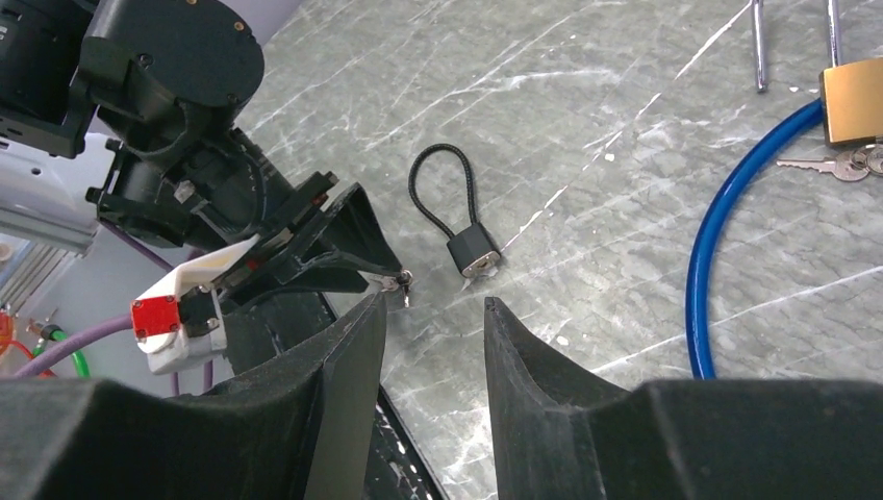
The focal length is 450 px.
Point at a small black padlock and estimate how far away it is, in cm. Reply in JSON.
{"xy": [473, 250], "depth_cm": 34.7}
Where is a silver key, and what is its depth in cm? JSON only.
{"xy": [838, 166], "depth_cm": 27.1}
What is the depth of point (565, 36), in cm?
39.8
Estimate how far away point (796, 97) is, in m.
0.295
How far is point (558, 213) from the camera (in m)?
0.347
